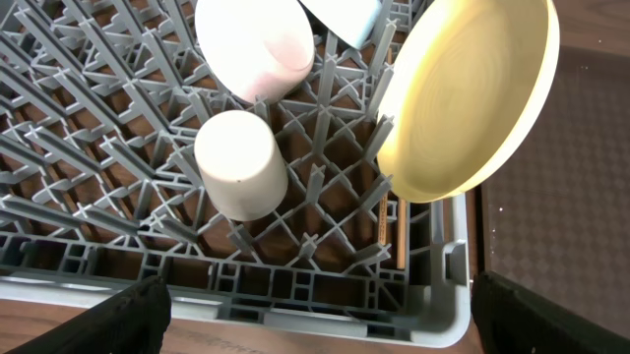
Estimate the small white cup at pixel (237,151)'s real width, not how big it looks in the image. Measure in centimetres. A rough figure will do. 6 cm
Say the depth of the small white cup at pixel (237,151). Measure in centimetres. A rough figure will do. 23 cm
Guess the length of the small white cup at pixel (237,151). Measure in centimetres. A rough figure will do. 9 cm
